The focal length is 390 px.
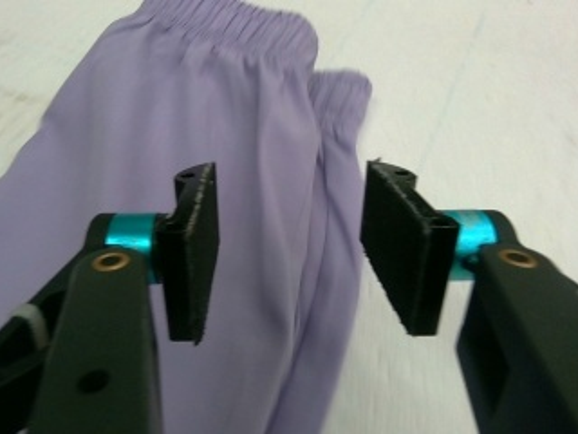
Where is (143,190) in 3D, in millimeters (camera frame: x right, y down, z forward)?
(-70, -13, 183)

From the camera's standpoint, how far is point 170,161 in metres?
0.19

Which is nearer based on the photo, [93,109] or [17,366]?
[17,366]

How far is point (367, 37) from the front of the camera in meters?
0.26

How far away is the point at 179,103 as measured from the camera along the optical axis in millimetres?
209

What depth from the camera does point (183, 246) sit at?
7.8 centimetres

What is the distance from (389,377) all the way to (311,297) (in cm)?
4.1

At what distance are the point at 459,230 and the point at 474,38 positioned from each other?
0.727 feet

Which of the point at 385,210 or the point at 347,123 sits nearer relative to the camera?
the point at 385,210

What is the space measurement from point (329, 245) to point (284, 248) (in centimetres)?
2.2

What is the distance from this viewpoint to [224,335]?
153mm

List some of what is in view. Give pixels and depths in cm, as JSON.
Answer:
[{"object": "waistband", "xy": [257, 28], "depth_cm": 25.6}]

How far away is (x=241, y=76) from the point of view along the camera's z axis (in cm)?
22.7

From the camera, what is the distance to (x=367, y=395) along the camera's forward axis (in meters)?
0.14

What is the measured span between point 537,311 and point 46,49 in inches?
12.43

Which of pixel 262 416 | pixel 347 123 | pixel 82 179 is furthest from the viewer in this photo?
pixel 347 123

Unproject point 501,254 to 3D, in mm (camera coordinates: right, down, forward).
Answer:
(40, 7, 78)

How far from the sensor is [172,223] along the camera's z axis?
81 mm
